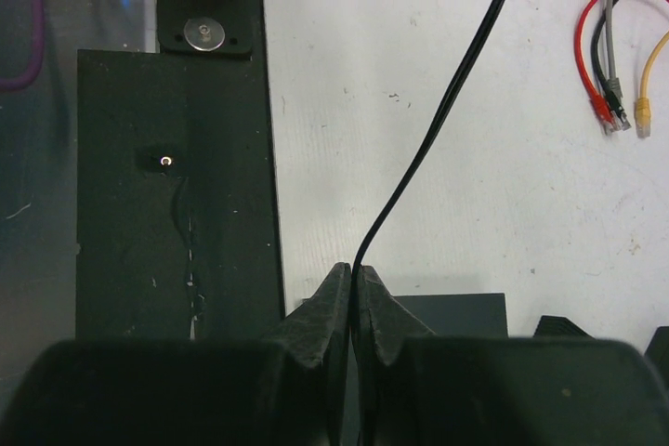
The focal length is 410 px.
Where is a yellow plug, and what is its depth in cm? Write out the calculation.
Location: (643, 104)
Endpoints: (642, 98), (642, 137)
Apparent size = 137 - 98 = 39 px
Physical size ~ 4.3 cm
Depth = focal length * physical size / apparent size = 410 * 4.3 / 39 = 45.2 cm
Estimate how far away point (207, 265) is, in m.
0.286
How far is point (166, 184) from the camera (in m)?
0.288
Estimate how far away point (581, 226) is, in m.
0.388
